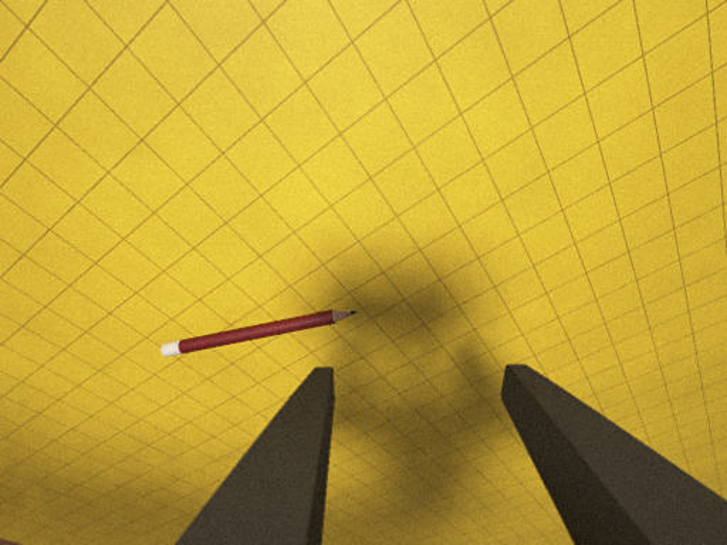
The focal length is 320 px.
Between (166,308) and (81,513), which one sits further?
(81,513)

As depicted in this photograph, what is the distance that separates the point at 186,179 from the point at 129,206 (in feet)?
0.09

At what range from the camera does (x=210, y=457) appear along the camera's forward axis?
21.9 cm

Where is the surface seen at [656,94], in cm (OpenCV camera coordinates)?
(10.4, -6.3, 11.4)

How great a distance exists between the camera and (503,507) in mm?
280

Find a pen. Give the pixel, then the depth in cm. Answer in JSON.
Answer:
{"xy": [254, 332], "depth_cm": 15.5}

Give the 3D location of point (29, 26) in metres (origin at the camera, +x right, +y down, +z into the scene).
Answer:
(-0.100, -0.074, 0.096)

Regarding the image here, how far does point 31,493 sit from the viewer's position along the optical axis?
9.13 inches

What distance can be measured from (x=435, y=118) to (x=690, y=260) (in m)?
0.14

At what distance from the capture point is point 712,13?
103mm

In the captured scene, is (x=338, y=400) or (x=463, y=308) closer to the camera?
(x=463, y=308)

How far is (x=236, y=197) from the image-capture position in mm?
126

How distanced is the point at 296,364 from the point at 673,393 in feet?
0.79

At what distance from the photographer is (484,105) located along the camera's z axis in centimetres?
11.3

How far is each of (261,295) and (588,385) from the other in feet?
0.66

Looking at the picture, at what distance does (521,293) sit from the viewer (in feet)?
0.52

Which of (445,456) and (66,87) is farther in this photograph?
(445,456)

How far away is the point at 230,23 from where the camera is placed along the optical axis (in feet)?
0.32
